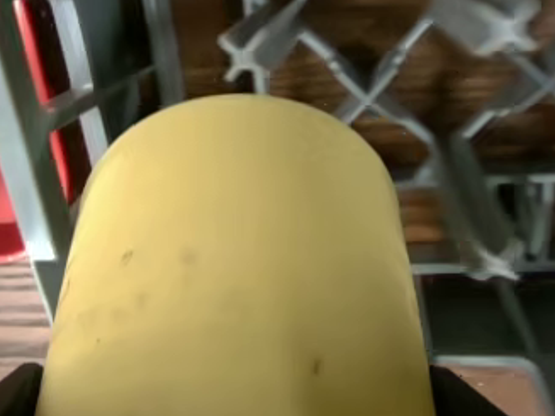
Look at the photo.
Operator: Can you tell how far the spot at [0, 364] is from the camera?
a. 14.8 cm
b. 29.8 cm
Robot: b
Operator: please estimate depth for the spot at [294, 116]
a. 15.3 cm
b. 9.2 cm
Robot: b
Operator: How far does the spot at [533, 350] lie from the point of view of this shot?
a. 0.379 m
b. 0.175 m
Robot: b
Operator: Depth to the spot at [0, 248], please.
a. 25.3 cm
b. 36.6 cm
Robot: a
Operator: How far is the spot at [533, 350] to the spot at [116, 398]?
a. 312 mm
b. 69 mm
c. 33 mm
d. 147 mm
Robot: d
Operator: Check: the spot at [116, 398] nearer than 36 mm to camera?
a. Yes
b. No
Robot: b
